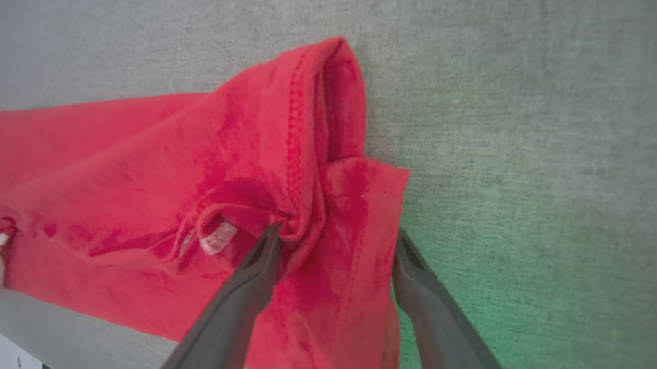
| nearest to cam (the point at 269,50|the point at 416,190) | the point at 416,190 |
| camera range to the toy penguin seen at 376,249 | not visible |
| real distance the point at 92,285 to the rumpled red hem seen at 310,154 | 6.5in |
